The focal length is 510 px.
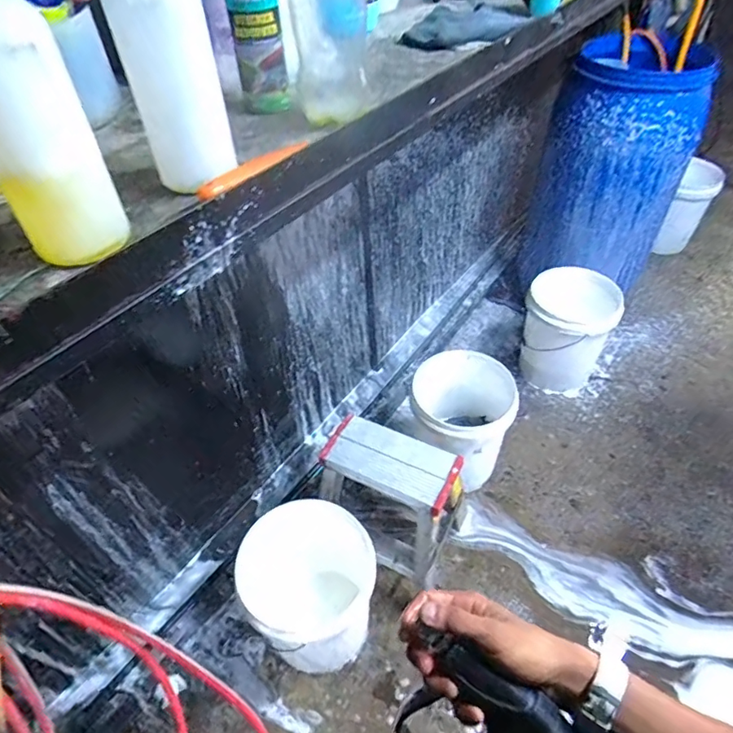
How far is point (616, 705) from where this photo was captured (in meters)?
0.37

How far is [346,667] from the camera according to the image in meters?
1.27

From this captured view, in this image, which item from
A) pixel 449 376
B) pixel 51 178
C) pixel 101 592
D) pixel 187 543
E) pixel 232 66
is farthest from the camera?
pixel 449 376

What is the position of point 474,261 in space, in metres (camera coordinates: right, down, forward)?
(0.469, -0.455, 2.233)

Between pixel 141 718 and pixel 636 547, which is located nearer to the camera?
pixel 141 718

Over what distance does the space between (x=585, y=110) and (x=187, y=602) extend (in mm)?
1807

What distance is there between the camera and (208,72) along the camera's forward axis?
50.5cm

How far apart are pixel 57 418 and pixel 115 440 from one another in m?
0.14

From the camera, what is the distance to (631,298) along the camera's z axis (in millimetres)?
2153

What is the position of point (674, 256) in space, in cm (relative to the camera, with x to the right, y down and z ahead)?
(140.4, -49.9, 234.1)

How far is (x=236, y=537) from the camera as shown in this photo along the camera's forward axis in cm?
144.7

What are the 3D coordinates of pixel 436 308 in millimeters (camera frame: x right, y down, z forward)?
(283, -234, 2066)

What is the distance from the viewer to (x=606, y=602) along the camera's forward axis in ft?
4.47

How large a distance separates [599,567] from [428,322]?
1.04m

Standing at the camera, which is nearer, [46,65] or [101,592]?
[46,65]

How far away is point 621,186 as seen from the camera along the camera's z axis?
5.292 feet

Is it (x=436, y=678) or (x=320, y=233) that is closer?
(x=436, y=678)

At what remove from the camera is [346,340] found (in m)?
1.68

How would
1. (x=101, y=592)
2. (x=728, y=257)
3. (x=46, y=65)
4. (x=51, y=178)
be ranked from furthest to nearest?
(x=728, y=257)
(x=101, y=592)
(x=51, y=178)
(x=46, y=65)

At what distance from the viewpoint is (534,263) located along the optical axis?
1923mm

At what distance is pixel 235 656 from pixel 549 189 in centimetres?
170.1

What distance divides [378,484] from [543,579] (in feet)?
1.96

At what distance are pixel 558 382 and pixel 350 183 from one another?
1067mm
